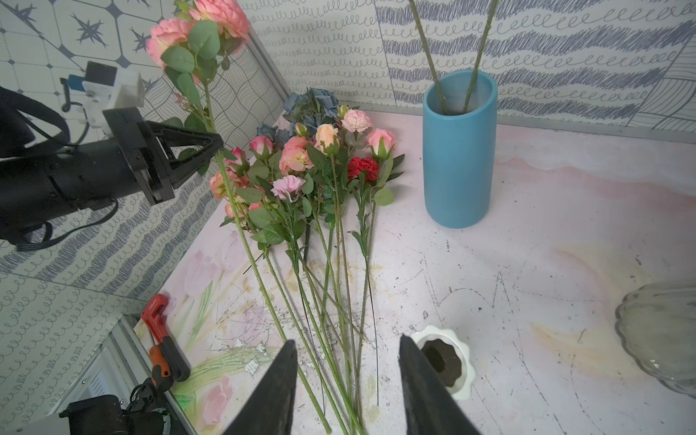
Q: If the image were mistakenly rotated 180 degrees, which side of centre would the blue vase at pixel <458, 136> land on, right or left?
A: Left
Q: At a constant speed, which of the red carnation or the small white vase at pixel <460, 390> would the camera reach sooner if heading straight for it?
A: The small white vase
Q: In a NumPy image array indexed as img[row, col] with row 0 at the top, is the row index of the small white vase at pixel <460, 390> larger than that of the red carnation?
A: Yes
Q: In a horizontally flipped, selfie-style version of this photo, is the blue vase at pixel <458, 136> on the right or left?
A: Left
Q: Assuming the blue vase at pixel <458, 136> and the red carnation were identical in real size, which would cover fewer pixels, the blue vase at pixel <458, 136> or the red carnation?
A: The red carnation
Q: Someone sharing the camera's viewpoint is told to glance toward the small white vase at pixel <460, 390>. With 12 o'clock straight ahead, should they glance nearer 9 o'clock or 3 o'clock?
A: 3 o'clock
